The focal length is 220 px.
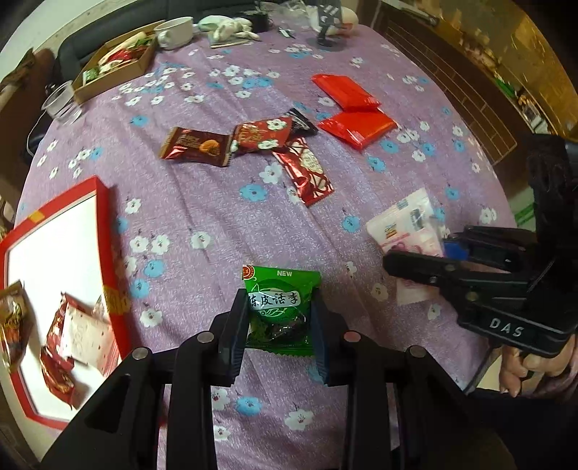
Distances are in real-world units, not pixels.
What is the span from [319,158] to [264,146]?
6.6cm

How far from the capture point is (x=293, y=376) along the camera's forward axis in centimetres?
16.0

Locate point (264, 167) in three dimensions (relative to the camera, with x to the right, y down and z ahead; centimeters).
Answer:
(-1.4, -7.2, 22.3)

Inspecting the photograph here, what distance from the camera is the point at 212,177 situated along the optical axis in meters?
0.215

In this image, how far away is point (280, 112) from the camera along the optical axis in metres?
0.251

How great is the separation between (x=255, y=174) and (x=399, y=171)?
0.173m

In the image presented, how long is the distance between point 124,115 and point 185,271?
0.267m

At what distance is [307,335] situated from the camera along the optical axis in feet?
0.374

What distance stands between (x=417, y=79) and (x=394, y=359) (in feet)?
1.682

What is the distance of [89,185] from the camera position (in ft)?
0.586

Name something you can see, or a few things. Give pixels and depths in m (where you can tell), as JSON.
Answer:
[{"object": "black stand", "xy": [327, 32]}, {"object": "purple flowered tablecloth", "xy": [202, 202], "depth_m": 0.207}, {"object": "clear plastic cup", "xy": [61, 99]}, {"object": "white bowl", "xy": [175, 30]}, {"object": "green snack packet", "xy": [278, 289], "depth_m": 0.114}]

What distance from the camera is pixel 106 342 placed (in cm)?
14.0

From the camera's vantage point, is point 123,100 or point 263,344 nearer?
point 263,344

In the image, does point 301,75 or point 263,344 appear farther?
point 301,75

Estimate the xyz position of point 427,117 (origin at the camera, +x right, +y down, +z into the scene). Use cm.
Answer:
(25.2, -20.1, 27.2)

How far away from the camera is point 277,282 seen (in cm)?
11.6

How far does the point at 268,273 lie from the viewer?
0.118 meters
